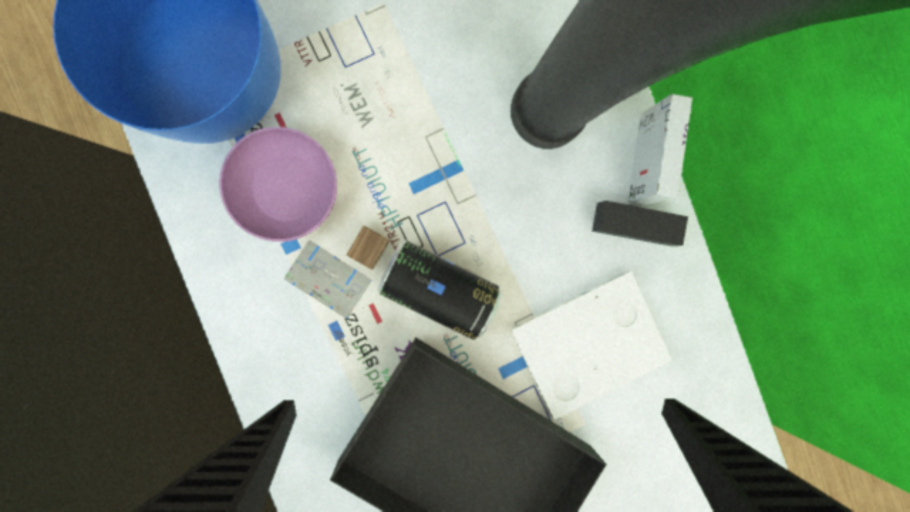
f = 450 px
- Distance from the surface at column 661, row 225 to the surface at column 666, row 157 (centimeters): 8.3 centimetres
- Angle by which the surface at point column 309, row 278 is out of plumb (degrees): 90 deg
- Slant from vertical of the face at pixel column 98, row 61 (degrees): 6 deg
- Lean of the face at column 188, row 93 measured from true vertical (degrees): 90 deg
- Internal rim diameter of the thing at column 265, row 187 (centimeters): 11.7 centimetres
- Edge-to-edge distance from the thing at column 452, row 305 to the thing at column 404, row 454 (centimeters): 3.0 centimetres
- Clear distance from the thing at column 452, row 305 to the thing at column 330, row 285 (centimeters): 1.8 centimetres
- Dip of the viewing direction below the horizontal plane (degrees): 86 deg
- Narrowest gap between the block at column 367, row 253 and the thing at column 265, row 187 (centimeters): 3.7 centimetres
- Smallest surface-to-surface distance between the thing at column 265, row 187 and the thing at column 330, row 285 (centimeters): 1.6 centimetres
